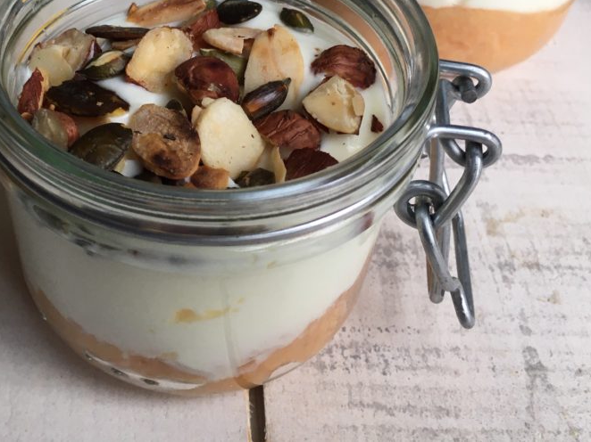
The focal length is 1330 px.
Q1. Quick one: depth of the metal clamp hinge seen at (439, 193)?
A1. It's roughly 26.2 centimetres from the lens.

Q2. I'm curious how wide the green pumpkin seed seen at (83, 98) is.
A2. About 0.7 centimetres across.

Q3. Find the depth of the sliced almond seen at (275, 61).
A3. I'd estimate 28.5 centimetres.

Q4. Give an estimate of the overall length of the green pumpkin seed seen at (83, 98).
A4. About 1.7 centimetres.

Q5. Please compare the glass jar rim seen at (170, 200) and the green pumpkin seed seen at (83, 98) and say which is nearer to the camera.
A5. Going with the glass jar rim.

